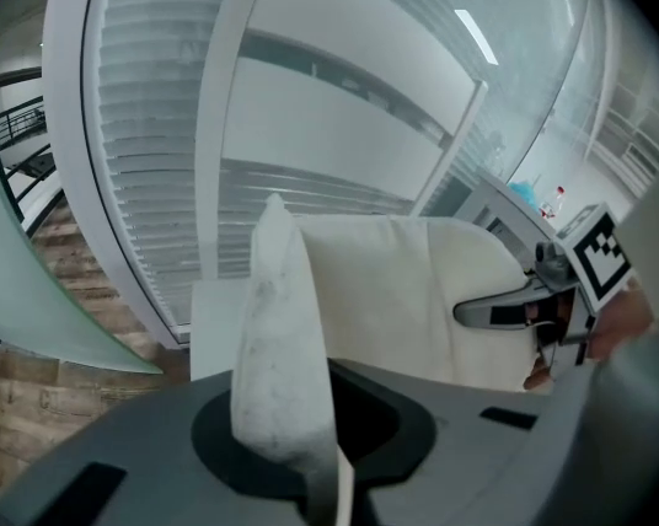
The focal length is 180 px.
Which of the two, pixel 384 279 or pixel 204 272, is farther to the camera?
pixel 204 272

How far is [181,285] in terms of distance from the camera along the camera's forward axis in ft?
1.080

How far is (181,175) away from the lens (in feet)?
0.594

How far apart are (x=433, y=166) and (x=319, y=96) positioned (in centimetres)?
22.3

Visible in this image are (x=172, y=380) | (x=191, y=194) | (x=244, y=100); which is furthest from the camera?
(x=172, y=380)

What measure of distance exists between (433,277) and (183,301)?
1.686 feet

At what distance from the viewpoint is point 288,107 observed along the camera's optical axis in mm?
158

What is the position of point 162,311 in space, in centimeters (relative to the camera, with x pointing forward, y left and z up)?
(35.3, 41.9, -12.3)

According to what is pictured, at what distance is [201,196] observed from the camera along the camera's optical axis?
7.13 inches

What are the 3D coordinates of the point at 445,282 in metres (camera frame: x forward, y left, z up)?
(0.206, -0.140, -0.022)

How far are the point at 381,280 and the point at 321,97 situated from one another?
20.4cm

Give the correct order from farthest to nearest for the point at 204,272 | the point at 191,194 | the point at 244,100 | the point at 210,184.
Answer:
1. the point at 204,272
2. the point at 191,194
3. the point at 210,184
4. the point at 244,100

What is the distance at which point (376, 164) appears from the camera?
24.4 centimetres

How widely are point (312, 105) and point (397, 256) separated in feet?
0.615

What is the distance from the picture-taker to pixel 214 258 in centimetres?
25.6

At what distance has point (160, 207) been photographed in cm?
19.7

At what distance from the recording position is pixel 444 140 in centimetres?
24.7

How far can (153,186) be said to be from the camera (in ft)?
0.565

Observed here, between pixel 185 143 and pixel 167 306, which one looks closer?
pixel 185 143

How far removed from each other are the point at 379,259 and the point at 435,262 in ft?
0.268

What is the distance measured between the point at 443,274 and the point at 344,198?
174 millimetres

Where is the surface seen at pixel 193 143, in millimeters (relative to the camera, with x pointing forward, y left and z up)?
(158, 152, 141)
